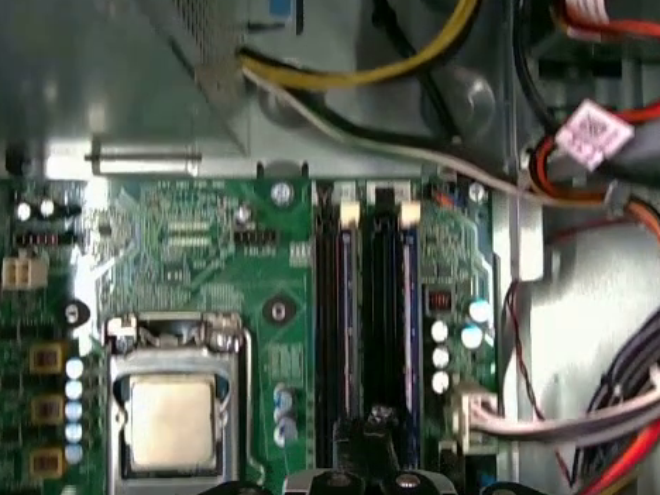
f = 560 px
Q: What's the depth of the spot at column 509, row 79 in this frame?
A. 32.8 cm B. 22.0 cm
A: B
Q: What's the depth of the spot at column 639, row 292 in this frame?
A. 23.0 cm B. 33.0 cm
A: A
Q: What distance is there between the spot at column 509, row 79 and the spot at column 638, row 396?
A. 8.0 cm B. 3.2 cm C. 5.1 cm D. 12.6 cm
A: D
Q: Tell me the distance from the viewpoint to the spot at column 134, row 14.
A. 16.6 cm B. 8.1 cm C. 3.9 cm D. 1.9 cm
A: B
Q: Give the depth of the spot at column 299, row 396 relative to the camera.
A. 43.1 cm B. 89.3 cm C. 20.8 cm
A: C
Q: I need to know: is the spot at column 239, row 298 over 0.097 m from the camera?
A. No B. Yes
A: B
